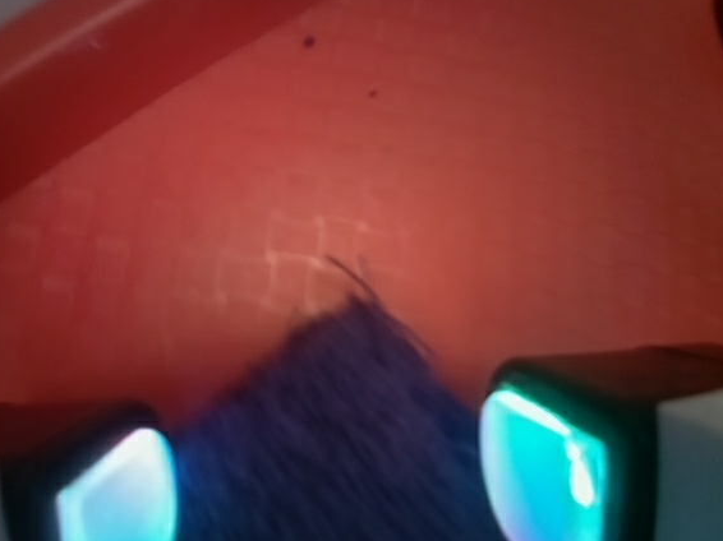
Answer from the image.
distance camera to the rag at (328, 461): 9.3 cm
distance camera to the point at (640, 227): 11.4 cm
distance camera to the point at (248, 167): 10.0 cm
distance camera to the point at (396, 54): 11.1 cm
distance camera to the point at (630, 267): 11.2 cm
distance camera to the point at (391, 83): 10.9 cm
